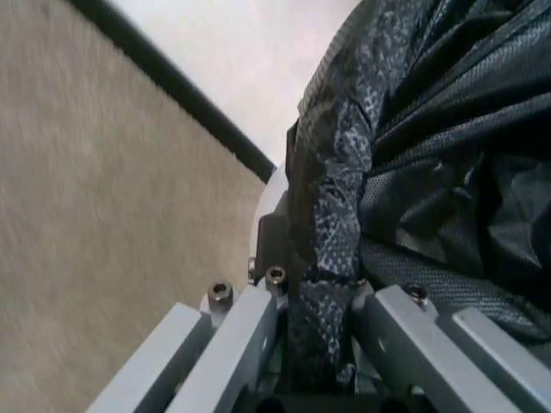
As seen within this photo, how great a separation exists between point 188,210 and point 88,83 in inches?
8.47

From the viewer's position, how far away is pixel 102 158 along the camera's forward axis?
1.355ft

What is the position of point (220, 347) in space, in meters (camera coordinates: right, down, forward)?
(-0.014, 0.027, 0.070)

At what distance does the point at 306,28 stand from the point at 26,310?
0.452m

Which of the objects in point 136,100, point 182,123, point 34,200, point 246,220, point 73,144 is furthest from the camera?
point 246,220

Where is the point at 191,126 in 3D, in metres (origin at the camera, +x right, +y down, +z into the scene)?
(-0.168, -0.122, 0.560)

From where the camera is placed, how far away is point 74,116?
39.4cm

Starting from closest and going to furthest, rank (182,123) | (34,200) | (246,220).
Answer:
(34,200) → (182,123) → (246,220)

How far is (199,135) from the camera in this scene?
0.570 meters

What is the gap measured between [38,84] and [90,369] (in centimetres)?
28.9

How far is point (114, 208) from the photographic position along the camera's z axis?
411mm

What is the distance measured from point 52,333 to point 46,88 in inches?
9.55

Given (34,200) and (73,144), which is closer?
(34,200)

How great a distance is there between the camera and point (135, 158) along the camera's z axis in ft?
1.491

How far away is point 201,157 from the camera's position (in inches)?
22.17

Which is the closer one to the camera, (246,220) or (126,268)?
(126,268)

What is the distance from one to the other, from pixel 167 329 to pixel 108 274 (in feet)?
1.221

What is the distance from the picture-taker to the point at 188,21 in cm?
42.8

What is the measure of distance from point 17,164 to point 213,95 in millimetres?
304

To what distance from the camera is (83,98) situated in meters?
0.408

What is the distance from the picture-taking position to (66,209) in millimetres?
362

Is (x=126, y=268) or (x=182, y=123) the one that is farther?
(x=182, y=123)

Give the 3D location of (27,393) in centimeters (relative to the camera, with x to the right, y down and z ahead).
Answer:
(-26.7, 15.2, 29.7)
